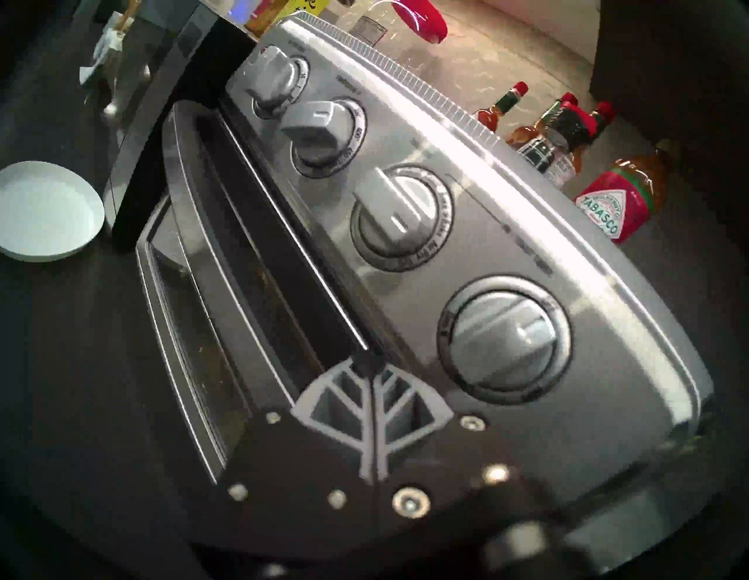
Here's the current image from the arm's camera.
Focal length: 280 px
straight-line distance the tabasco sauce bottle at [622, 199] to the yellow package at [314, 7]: 55.6 cm
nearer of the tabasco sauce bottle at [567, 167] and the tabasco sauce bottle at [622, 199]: The tabasco sauce bottle at [622, 199]
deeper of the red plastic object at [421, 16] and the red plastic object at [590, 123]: The red plastic object at [421, 16]
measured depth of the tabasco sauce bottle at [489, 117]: 32.9 cm
